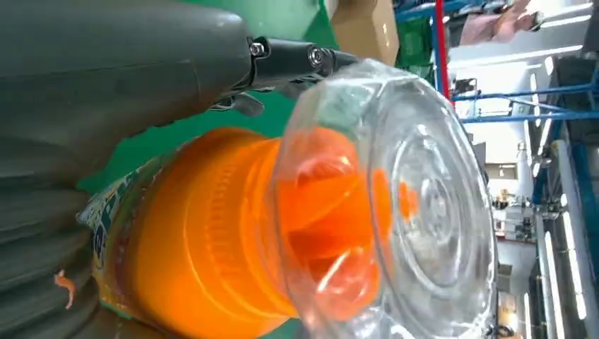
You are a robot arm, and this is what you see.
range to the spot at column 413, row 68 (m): 2.562
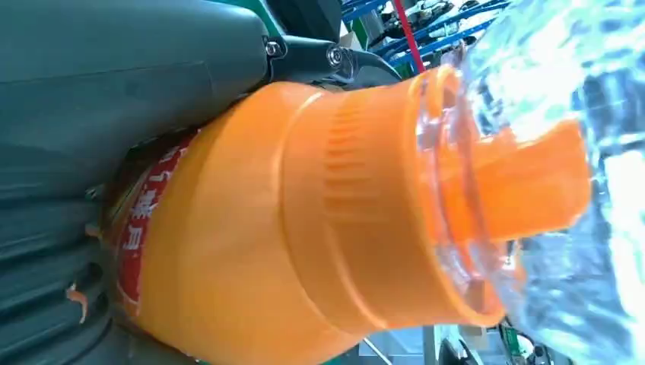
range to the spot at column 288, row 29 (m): 0.825
